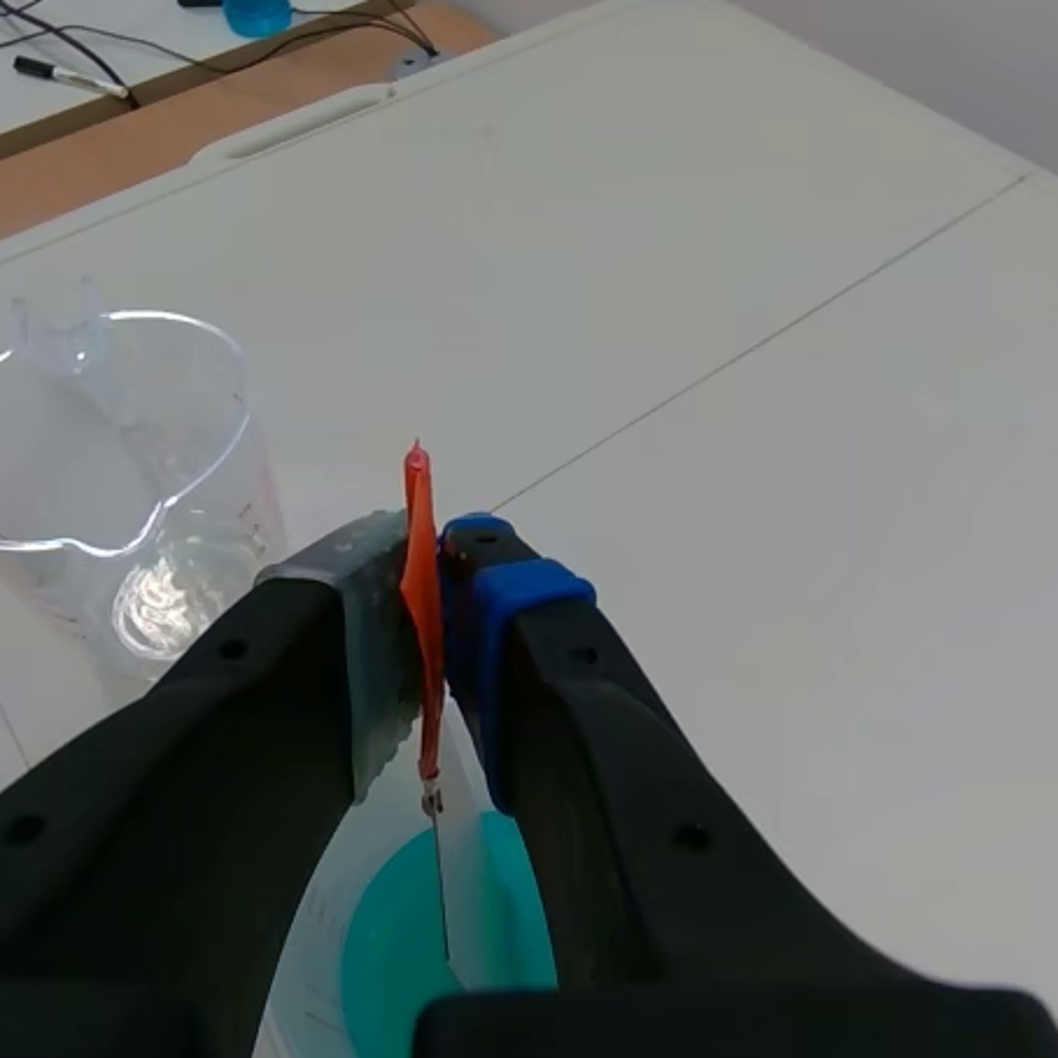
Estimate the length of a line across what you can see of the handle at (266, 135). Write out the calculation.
Physical span ~ 12.1 cm
Endpoints: (191, 165), (393, 86)
Apparent span = sqrt((393 - 191)**2 + (165 - 86)**2) = 217 px
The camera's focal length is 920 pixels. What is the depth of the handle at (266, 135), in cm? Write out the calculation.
Distance from the camera = focal length * physical span / apparent span = 920 * 12.1 / 217 = 51.3 cm
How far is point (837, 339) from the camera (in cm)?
39.8
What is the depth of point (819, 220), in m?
0.444
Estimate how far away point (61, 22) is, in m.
0.949
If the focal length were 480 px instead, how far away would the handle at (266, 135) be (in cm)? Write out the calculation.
Distance from the camera = focal length * physical span / apparent span = 480 * 12.1 / 217 = 26.8 cm
